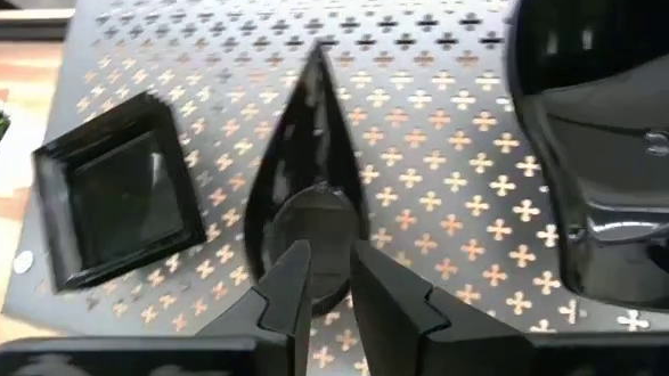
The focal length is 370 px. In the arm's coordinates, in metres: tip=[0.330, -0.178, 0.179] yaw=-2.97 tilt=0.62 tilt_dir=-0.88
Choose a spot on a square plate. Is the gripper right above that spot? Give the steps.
Square plate: at (121, 205)
Going straight down, the gripper lands at: (361, 259)
Offset right in the image ≈ -0.095 m
Offset up in the image ≈ 0.021 m
Image right, in the arm's axes = (cos(yaw), sin(yaw)) = (cos(-2.97), sin(-2.97)) = (-0.985, -0.171)
Image up, in the arm's axes = (-sin(yaw), cos(yaw)) = (0.171, -0.985)
Move = offset right × image right + offset up × image up = -0.095 × (-0.985, -0.171) + 0.021 × (0.171, -0.985) = (0.097, -0.004) m
Goal = tip + move = (0.330, -0.178) + (0.097, -0.004) = (0.427, -0.182) m
Distance to move = √(0.097² + (-0.004)²) = 0.097 m
Lined up (within 0.02 m)? 0.097 ≥ 0.02, so no
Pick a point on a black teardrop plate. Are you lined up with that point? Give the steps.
Black teardrop plate: at (310, 199)
Going straight down, the gripper lands at: (361, 259)
Offset right in the image ≈ -0.016 m
Offset up in the image ≈ 0.022 m
Image right, in the arm's axes = (cos(yaw), sin(yaw)) = (cos(-2.97), sin(-2.97)) = (-0.985, -0.171)
Image up, in the arm's axes = (-sin(yaw), cos(yaw)) = (0.171, -0.985)
Move = offset right × image right + offset up × image up = -0.016 × (-0.985, -0.171) + 0.022 × (0.171, -0.985) = (0.020, -0.019) m
Goal = tip + move = (0.330, -0.178) + (0.020, -0.019) = (0.350, -0.197) m
Distance to move = √(0.020² + (-0.019)²) = 0.028 m
Lined up (within 0.02 m)? 0.028 ≥ 0.02, so no
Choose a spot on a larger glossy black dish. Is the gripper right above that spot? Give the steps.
Larger glossy black dish: at (589, 142)
Going straight down, the gripper lands at: (361, 259)
Offset right in the image ≈ 0.076 m
Offset up in the image ≈ 0.036 m
Image right, in the arm's axes = (cos(yaw), sin(yaw)) = (cos(-2.97), sin(-2.97)) = (-0.985, -0.171)
Image up, in the arm's axes = (-sin(yaw), cos(yaw)) = (0.171, -0.985)
Move = offset right × image right + offset up × image up = 0.076 × (-0.985, -0.171) + 0.036 × (0.171, -0.985) = (-0.069, -0.048) m
Goal = tip + move = (0.330, -0.178) + (-0.069, -0.048) = (0.261, -0.226) m
Distance to move = √((-0.069)² + (-0.048)²) = 0.084 m
Lined up (within 0.02 m)? 0.084 ≥ 0.02, so no
